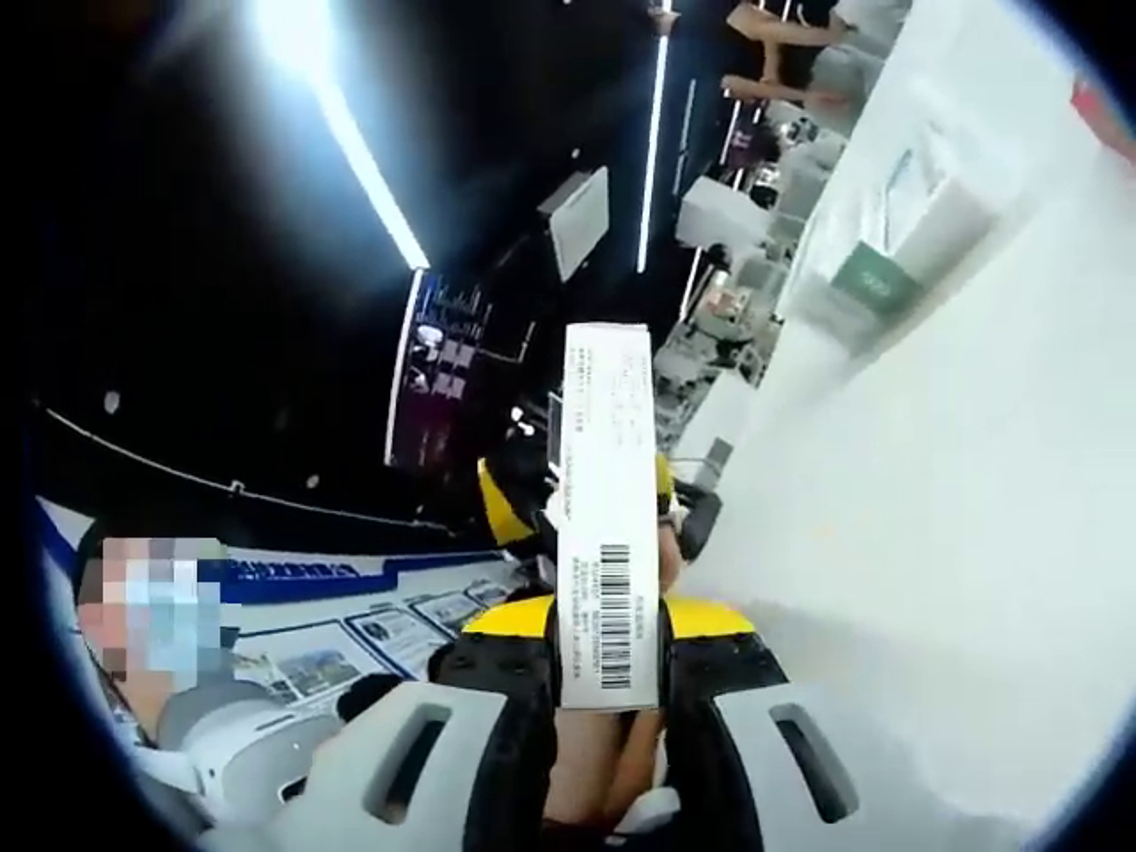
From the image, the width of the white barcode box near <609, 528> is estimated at 27 mm.
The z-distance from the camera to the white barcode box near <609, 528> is 108 mm.
